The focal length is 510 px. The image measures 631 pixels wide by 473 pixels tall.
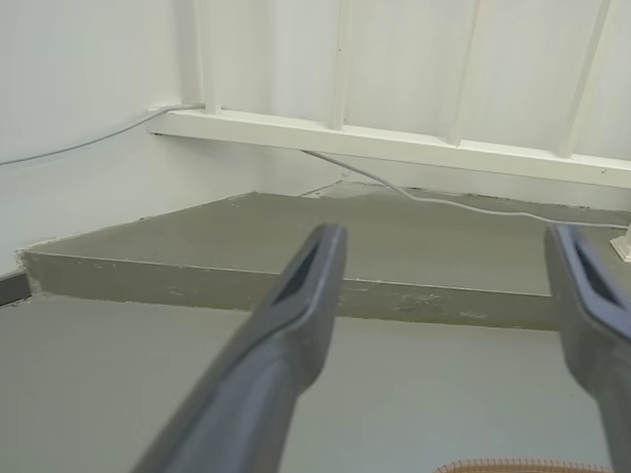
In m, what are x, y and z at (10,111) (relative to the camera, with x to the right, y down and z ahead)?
(-0.369, -0.155, 0.686)

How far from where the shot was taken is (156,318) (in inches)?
31.46

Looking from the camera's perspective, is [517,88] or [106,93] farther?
[517,88]

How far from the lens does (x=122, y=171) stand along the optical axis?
82.0 centimetres

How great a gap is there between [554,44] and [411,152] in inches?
15.67

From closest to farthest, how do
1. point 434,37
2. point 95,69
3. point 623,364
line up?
point 623,364 < point 95,69 < point 434,37

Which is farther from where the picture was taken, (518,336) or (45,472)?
(518,336)

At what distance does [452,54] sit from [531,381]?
0.614 m

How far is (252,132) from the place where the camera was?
0.801 m

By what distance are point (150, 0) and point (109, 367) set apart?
19.30 inches

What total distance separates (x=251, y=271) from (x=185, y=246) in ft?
0.396

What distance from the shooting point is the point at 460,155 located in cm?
77.3

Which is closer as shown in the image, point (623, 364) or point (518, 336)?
point (623, 364)

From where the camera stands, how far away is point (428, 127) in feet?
3.311

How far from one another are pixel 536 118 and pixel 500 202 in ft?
0.634

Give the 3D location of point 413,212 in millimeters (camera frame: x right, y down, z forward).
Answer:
(190, -46, 962)

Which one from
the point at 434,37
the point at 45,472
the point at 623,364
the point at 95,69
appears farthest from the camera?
the point at 434,37

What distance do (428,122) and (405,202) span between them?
6.89 inches

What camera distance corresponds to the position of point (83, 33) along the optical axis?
68.8 cm

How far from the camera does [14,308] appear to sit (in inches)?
31.87

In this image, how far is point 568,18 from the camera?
85.2 cm

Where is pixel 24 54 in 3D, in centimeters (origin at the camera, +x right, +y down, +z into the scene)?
(-34.5, -21.9, 66.2)

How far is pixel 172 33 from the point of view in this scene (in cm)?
75.4
